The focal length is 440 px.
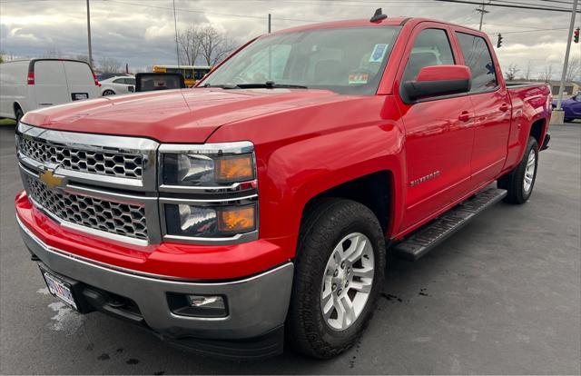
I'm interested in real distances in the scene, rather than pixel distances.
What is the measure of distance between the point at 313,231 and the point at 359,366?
2.76 feet

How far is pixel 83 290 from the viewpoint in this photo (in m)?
2.03

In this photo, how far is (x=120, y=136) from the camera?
1815 mm

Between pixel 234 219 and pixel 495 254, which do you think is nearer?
pixel 234 219

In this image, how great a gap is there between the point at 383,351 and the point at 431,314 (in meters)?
0.57

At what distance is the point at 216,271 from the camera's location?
1711mm

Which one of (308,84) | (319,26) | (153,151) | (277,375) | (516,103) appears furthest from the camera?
(516,103)

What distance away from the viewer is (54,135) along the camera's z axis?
6.74 ft

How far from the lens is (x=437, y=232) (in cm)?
332

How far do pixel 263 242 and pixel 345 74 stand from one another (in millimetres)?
1487

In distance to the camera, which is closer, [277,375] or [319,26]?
[277,375]

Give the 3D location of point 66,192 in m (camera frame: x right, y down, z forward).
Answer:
(-1.04, 0.02, 2.03)

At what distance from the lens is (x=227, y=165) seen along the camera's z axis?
1.73m

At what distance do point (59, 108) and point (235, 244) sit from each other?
1347mm

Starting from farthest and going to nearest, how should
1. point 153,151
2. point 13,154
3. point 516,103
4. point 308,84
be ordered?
point 13,154
point 516,103
point 308,84
point 153,151

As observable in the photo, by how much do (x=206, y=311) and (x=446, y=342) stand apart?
151 cm

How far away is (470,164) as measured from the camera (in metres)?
3.61

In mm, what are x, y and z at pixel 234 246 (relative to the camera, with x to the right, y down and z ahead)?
(-226, 237, 1760)

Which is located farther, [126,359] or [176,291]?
[126,359]

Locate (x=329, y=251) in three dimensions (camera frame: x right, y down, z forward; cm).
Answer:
(20, 31, 216)

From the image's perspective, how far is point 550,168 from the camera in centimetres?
826

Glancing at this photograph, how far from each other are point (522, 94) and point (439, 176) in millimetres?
2285

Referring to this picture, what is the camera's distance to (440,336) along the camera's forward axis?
104 inches
